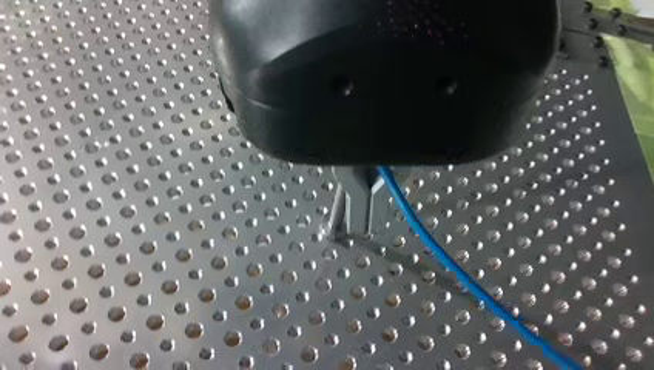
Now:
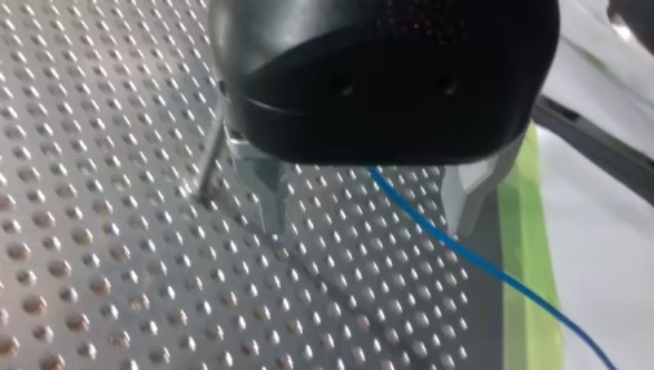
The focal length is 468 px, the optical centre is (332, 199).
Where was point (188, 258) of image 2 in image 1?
[343, 301]
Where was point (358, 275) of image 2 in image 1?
[513, 280]
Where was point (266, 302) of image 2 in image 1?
[427, 331]
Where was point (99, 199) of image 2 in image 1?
[250, 262]
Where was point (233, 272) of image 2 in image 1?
[388, 306]
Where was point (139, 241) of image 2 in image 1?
[295, 295]
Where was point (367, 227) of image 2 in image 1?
[508, 226]
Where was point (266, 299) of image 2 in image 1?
[426, 328]
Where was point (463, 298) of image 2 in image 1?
[633, 281]
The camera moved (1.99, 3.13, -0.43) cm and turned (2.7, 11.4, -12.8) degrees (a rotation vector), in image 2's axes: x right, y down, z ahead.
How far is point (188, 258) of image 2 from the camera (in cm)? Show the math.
Match in image 1: (343, 301)
Lens distortion: small
With the camera's turn undone = (343, 301) rotated by (-2.7, -11.4, 12.8) degrees = (223, 316)
Shift in y = 316 - 258 = 58 px
Pixels from centre = 316 - 199 = 117 px
Depth = (focal length * move down - pixels from centre * move ahead) / shift = (468 * 3.13 - 117 * (-0.43)) / 58 = (1464.84 - (-50.31)) / 58 = 1515.15 / 58 = 26.1 cm
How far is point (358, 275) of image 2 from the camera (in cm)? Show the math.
Match in image 1: (513, 280)
Lens distortion: small
With the camera's turn undone = (513, 280) rotated by (-2.7, -11.4, 12.8) degrees = (391, 325)
Shift in y = 325 - 275 = 50 px
Pixels from centre = 325 - 199 = 126 px
Depth = (focal length * move down - pixels from centre * move ahead) / shift = (468 * 3.13 - 126 * (-0.43)) / 50 = (1464.84 - (-54.18)) / 50 = 1519.02 / 50 = 30.4 cm
